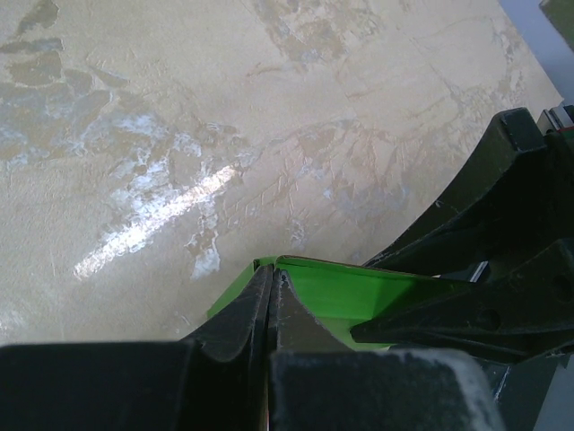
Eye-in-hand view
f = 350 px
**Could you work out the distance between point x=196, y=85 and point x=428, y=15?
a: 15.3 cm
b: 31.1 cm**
b

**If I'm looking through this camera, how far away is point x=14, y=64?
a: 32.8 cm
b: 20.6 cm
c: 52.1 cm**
b

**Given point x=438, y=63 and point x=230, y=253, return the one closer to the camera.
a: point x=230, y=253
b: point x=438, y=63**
a

